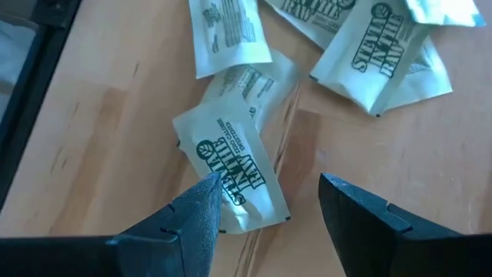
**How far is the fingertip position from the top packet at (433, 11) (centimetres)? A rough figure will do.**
10 centimetres

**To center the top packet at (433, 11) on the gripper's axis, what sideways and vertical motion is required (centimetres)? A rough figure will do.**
right: 7 centimetres and up: 7 centimetres

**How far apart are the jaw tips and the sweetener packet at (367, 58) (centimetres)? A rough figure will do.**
7 centimetres

